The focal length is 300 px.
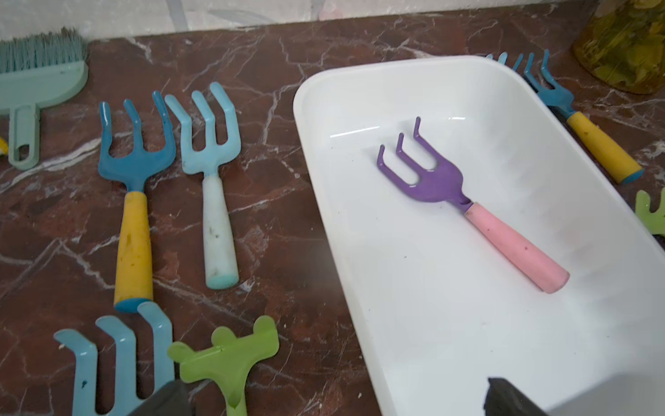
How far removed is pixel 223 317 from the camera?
0.793ft

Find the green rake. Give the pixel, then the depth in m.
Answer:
(229, 361), 0.215 m

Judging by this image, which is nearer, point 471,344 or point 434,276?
point 471,344

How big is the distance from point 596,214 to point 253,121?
352 millimetres

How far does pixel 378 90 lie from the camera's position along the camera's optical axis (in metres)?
0.317

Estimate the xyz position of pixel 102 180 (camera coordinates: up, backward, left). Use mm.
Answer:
(24, -296, 225)

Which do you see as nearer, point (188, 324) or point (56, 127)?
point (188, 324)

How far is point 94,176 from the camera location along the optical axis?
0.977 ft

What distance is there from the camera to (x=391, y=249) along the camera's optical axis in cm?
28.2

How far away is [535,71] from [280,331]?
1.665 ft

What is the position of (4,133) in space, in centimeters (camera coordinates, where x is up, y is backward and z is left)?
(7.0, -31.2, 33.3)

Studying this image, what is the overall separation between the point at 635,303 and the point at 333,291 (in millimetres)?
250

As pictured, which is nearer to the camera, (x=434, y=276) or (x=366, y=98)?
(x=434, y=276)

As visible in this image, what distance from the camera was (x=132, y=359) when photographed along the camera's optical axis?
0.218 metres

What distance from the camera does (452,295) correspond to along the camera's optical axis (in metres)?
0.265

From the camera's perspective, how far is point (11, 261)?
0.249 m

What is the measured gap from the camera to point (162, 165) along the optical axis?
0.300m

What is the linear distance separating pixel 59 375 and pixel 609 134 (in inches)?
25.11
